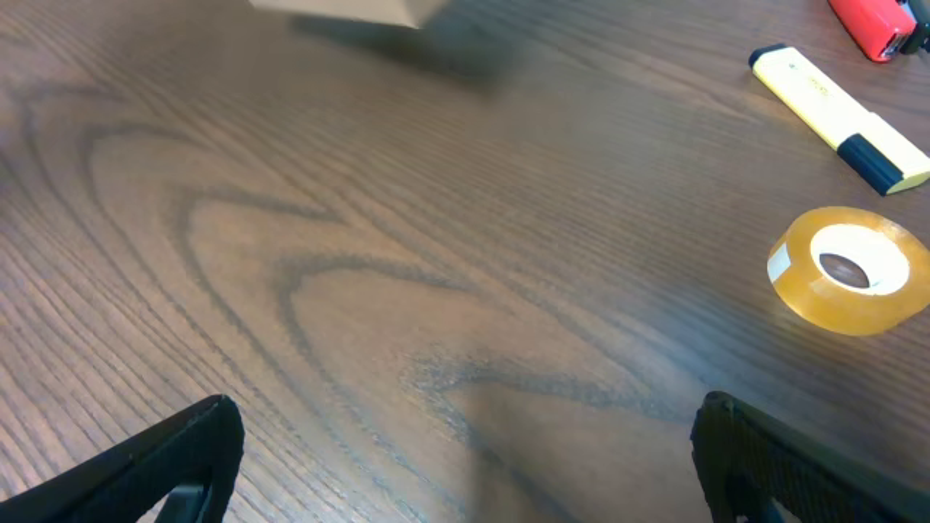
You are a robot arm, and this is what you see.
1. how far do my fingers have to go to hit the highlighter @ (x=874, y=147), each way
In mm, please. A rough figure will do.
right by 206, up by 25 and forward by 166
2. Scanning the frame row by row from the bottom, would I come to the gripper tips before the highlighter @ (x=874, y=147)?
yes
